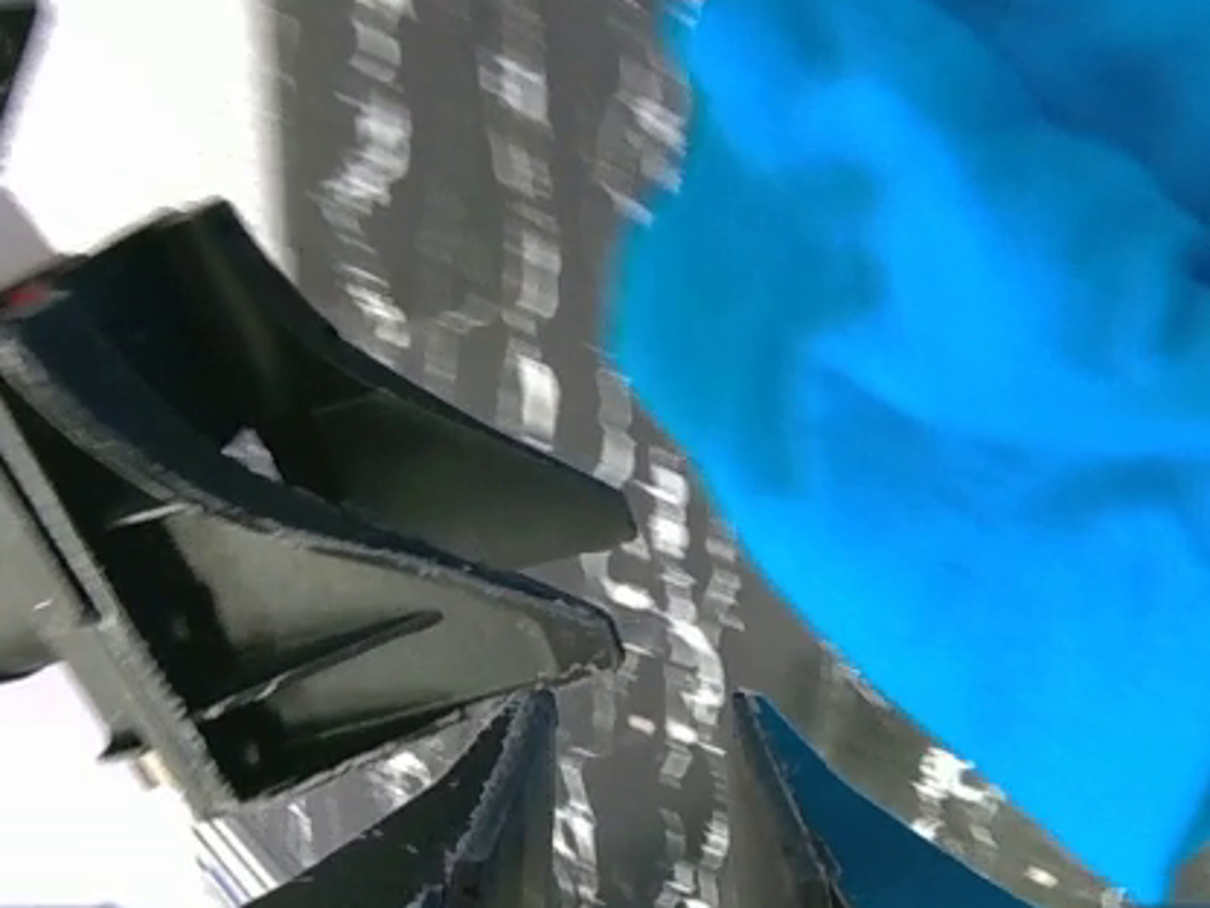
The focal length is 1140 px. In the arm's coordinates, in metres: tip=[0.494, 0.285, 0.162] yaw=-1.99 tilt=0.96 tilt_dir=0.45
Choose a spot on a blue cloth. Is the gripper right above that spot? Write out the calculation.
Blue cloth: pixel (1095, 318)
Where the gripper would land: (1046, 549)
Gap right in the image: about 0.020 m
Gap up in the image: about 0.046 m
Image right, in the arm's axes = (cos(yaw), sin(yaw)) = (cos(-1.99), sin(-1.99)) = (-0.407, -0.913)
Image up, in the arm's axes = (-sin(yaw), cos(yaw)) = (0.913, -0.407)
Move = gap right * image right + gap up * image up = 0.020 * (-0.407, -0.913) + 0.046 * (0.913, -0.407) = (0.034, -0.037) m
New position = tip + move = (0.494, 0.285) + (0.034, -0.037) = (0.528, 0.248) m
Distance to move = sqrt(0.034^2 + (-0.037)^2) = 0.050 m
Lined up (within 0.02 m)? 0.050 >= 0.02, so no
